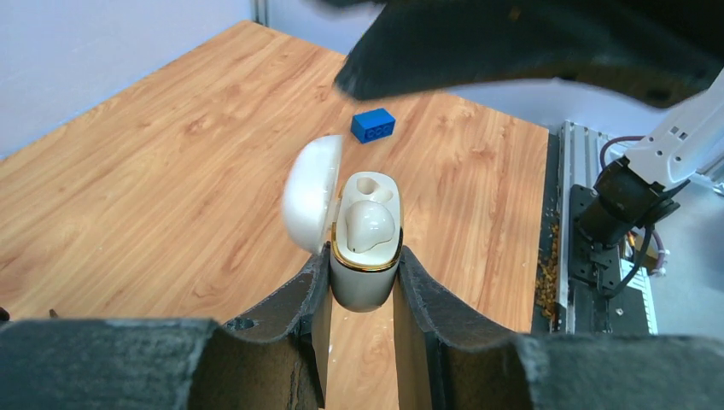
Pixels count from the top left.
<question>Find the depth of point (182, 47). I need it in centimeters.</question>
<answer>About 69.0 centimeters</answer>
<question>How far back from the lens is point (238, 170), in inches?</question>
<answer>About 21.0 inches</answer>
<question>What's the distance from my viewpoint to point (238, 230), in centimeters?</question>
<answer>About 47.0 centimeters</answer>
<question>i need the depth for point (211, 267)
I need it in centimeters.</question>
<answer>About 43.1 centimeters</answer>
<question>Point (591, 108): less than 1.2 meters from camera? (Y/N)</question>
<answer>Y</answer>
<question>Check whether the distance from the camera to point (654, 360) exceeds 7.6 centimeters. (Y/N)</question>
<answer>N</answer>
